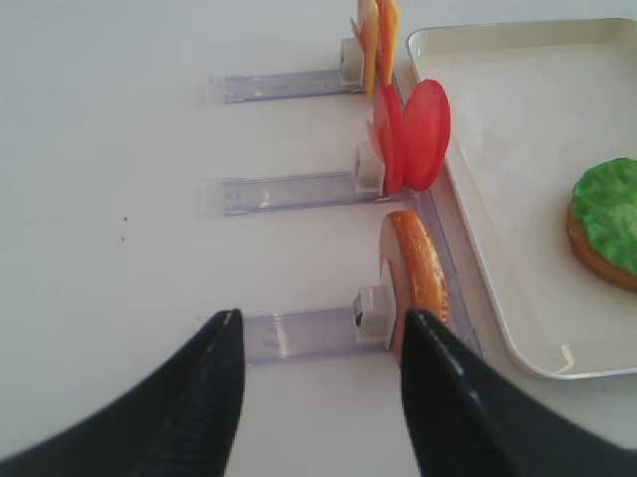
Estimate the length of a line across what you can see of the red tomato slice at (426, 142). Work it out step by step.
Real size ≈ 8.1 cm
Opposite edges: (426, 80), (426, 189)
Size in pixels = 189 - 80 = 109 px
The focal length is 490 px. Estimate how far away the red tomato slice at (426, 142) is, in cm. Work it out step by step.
Depth = focal length · real size / size in pixels = 490 · 8.1 / 109 = 36.4 cm
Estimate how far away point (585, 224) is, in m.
0.358
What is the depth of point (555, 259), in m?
0.365
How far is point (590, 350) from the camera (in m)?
0.325
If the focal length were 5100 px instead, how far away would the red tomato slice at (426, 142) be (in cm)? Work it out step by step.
Depth = focal length · real size / size in pixels = 5100 · 8.1 / 109 = 379.0 cm
